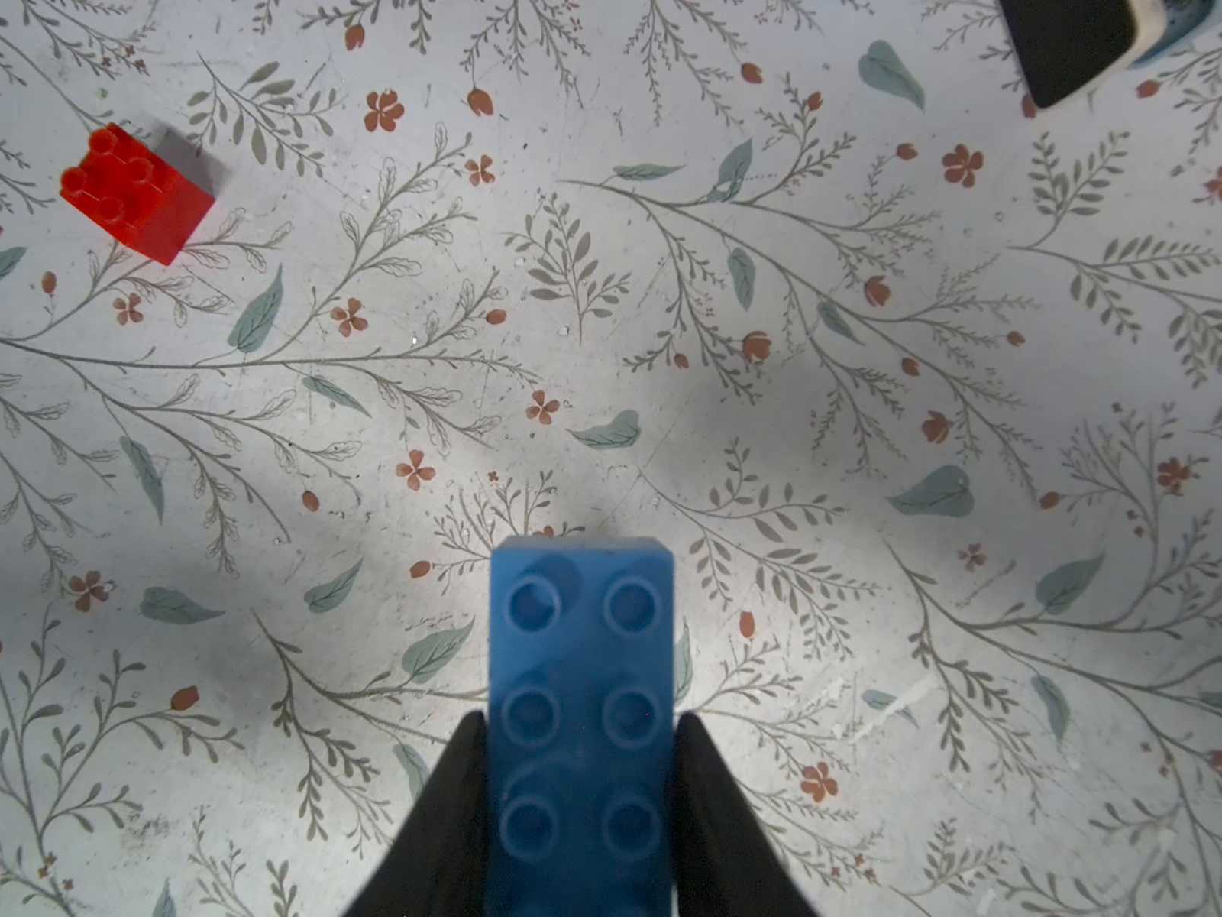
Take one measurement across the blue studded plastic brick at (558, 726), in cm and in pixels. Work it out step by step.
Physical size ≈ 2.8 cm
Endpoints: (489, 726), (671, 728)
Size in the image = √((671 − 489)² + (728 − 726)²) = 182 px
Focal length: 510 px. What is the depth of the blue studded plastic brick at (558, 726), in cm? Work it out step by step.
Depth = focal length × physical size ÷ size in the image = 510 × 2.8 ÷ 182 = 7.8 cm
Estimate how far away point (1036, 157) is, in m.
0.211
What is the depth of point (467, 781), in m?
0.076
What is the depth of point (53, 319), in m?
0.202
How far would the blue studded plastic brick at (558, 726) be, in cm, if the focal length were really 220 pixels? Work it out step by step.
Depth = focal length × physical size ÷ size in the image = 220 × 2.8 ÷ 182 = 3.4 cm
